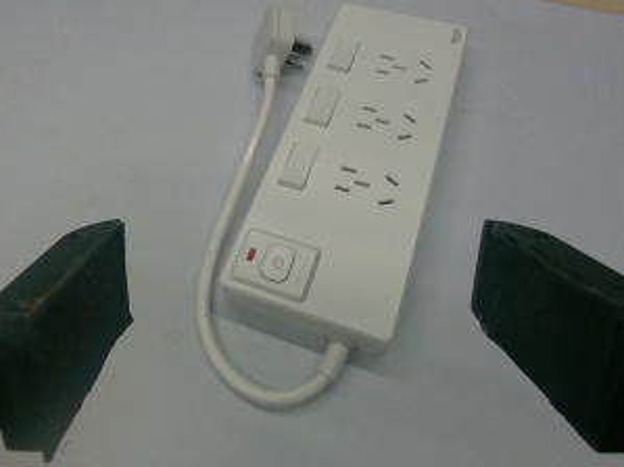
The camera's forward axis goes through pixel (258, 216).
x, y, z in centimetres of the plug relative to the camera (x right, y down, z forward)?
1.3, -10.7, 28.7
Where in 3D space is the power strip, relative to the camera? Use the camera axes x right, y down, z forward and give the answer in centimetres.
2.8, 2.6, 21.9
